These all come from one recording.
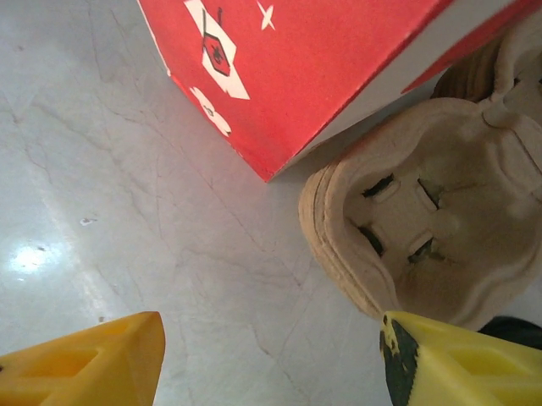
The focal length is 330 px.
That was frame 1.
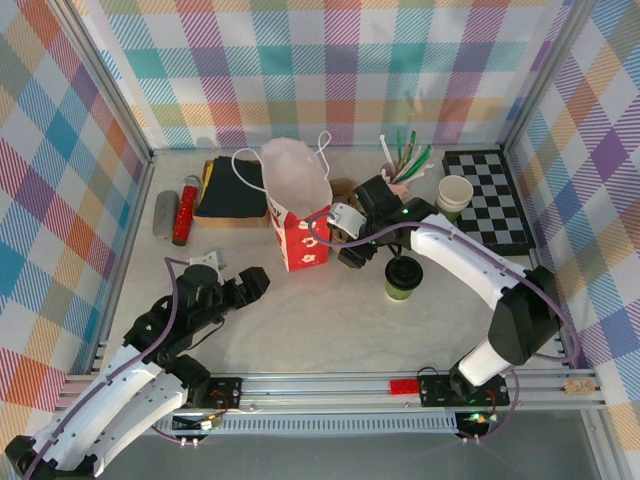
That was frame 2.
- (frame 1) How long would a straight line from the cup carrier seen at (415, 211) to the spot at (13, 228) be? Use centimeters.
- 27.2 centimetres.
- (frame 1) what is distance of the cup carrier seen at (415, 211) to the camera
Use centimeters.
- 19.8 centimetres.
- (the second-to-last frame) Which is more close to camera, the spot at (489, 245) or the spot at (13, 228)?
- The spot at (489, 245).
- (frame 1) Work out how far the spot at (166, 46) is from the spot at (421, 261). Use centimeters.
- 19.1 centimetres.
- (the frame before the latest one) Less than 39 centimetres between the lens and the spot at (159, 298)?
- Yes.
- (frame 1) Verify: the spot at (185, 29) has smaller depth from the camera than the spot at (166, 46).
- Yes.
